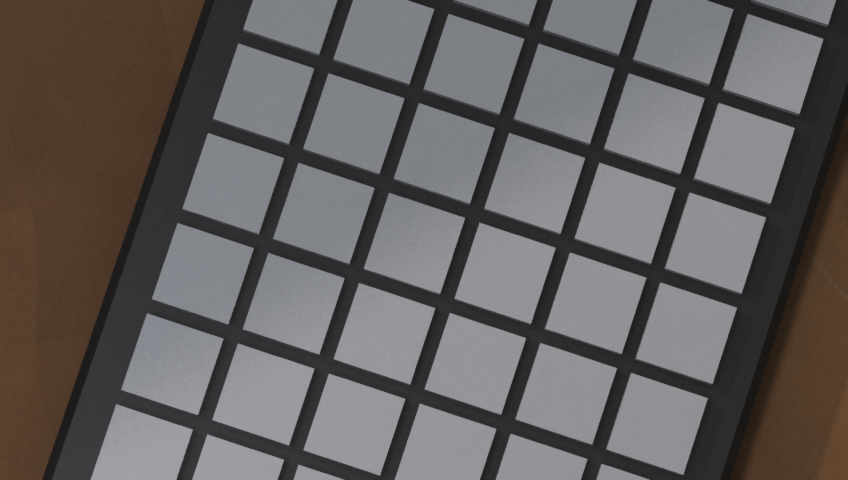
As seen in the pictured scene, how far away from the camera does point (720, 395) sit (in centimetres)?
75.7

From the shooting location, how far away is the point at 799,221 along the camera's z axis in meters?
0.761

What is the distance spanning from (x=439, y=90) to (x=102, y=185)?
0.237 ft

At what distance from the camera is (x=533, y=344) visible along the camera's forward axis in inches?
29.81

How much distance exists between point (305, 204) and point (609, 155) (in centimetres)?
6.2

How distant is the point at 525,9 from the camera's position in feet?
2.496

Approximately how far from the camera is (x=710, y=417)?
75.7 cm

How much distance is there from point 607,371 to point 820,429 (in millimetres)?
49

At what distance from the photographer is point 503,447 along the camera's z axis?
75.5 centimetres

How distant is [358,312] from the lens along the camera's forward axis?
754 millimetres

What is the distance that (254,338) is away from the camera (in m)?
0.756

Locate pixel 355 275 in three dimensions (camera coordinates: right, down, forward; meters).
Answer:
(-0.014, 0.007, 0.758)

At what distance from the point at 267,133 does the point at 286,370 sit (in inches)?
1.87

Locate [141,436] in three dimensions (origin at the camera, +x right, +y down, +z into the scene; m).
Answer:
(-0.056, 0.039, 0.750)

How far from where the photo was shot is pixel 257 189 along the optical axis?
2.480 ft

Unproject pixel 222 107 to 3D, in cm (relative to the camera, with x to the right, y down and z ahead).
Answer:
(-4.0, -2.6, 75.7)

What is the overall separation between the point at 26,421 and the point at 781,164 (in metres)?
0.161

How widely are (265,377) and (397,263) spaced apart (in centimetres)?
3.5
